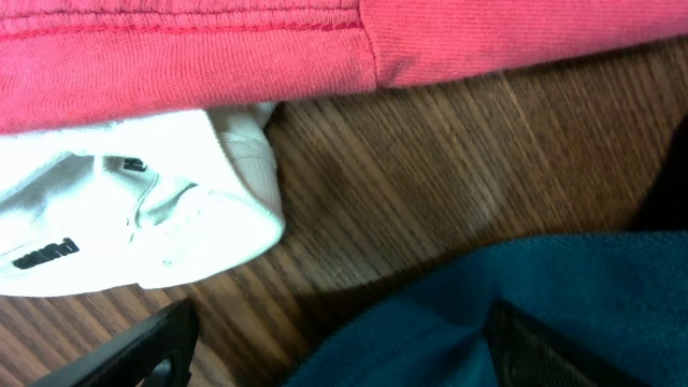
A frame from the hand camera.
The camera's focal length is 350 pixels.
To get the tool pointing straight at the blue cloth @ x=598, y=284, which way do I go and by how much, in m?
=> Move 0.068 m right and 0.011 m up to align with the blue cloth.
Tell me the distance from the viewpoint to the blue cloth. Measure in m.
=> Approximately 0.091 m.
